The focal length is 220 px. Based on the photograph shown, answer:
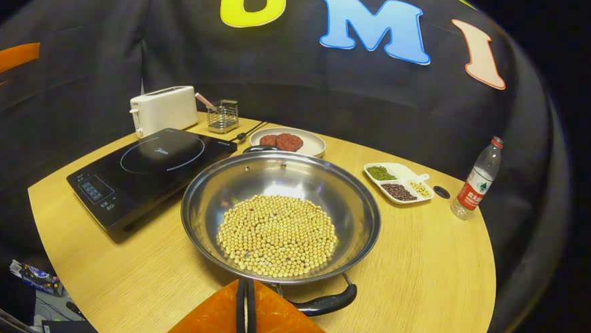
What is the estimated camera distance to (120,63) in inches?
28.39

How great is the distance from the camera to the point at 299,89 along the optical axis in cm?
72.7

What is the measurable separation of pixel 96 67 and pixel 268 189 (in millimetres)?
1213

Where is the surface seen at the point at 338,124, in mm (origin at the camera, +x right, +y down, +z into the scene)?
(156, -168, 739)

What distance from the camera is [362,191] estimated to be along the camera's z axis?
324 mm

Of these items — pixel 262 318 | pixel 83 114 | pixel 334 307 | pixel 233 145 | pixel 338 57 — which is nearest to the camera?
pixel 262 318

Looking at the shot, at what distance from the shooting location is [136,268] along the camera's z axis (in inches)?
7.82

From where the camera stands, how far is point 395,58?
55.3 cm

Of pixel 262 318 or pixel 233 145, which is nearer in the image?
pixel 262 318

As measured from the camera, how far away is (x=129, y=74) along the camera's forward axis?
2.514ft

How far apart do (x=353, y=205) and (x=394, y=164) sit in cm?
32.3

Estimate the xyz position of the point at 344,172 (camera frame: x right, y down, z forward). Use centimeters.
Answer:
(8.4, 1.1, 36.2)

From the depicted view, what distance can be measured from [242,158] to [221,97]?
608 mm

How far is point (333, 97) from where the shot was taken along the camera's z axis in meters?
0.701

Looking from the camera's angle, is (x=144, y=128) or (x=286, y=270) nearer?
(x=286, y=270)

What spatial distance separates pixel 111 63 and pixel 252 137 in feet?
3.238

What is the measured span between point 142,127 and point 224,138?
0.257 m

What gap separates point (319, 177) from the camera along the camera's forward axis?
1.254 feet

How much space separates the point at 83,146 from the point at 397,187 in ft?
4.757

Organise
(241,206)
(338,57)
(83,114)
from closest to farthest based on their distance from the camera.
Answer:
(241,206)
(338,57)
(83,114)

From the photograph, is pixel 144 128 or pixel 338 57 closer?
pixel 144 128

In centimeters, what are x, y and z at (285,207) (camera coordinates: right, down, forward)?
(-1.5, 7.7, 35.4)

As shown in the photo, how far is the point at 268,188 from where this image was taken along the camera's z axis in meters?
0.379
